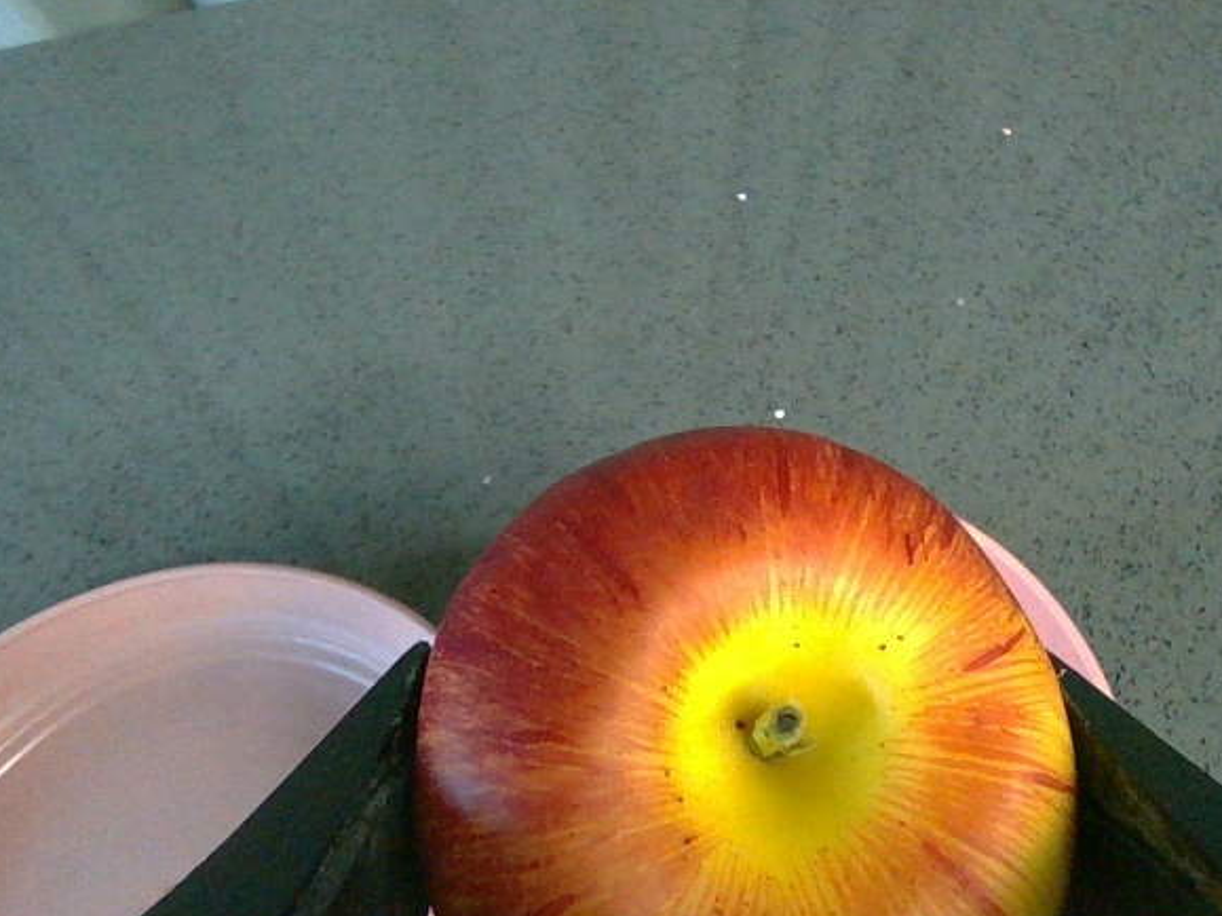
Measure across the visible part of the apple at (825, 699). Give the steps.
Real size ≈ 6.1 cm
Opposite edges: (423, 699), (1060, 699)
Size in the image = 1060 - 423 = 637 px
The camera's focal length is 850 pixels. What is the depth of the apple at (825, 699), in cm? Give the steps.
Depth = focal length · real size / size in the image = 850 · 6.1 / 637 = 8.1 cm
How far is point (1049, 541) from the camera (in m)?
0.27
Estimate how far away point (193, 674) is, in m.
0.24
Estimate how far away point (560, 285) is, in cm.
32.5
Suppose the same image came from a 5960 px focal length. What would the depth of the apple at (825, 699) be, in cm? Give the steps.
Depth = focal length · real size / size in the image = 5960 · 6.1 / 637 = 57.1 cm
